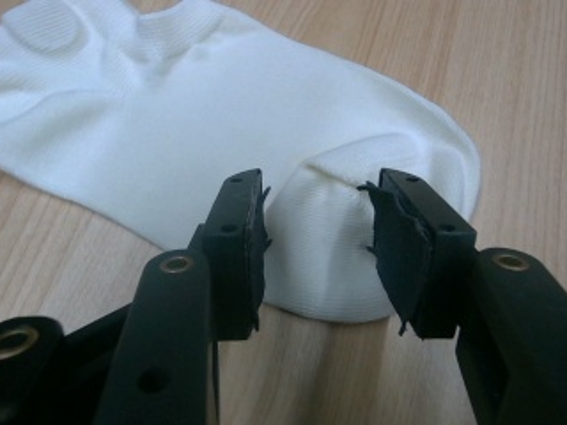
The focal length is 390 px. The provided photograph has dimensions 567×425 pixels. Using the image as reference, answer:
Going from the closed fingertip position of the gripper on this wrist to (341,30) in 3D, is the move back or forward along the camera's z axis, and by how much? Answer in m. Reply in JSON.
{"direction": "forward", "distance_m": 0.030}

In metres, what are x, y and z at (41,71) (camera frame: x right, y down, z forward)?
(-0.081, -0.047, 0.130)

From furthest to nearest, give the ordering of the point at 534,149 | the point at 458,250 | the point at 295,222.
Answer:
the point at 534,149 → the point at 295,222 → the point at 458,250

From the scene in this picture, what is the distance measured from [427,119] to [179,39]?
3.46 inches

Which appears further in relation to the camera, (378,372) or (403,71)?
(403,71)

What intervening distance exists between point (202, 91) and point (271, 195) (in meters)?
0.05

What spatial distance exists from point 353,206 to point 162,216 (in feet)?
0.18

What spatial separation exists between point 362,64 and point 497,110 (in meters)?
0.05

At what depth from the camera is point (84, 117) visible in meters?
0.13

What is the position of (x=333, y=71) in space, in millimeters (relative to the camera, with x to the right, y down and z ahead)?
(16, -43, 117)

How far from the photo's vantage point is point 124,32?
133 mm

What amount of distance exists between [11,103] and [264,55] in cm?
8.4

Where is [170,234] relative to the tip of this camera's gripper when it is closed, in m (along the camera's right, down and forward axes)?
(-0.046, 0.004, 0.001)

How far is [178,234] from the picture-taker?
112 mm

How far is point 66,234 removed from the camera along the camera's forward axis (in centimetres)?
11.3

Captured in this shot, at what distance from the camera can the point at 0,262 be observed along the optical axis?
110 millimetres

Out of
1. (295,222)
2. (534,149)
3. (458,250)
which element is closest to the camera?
(458,250)

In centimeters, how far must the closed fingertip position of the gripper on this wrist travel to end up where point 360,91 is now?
3.9

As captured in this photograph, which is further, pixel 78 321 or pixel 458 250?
pixel 78 321

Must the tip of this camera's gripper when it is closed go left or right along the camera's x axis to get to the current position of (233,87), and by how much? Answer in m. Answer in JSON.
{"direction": "left", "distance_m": 0.029}

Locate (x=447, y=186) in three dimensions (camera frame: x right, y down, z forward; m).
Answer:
(0.045, -0.007, 0.104)

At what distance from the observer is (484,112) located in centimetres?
12.8

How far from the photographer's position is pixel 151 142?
124 mm

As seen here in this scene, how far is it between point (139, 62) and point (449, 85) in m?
0.11

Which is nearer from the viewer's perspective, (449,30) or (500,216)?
(500,216)

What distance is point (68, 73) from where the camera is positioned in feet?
0.43

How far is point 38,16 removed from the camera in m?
0.13
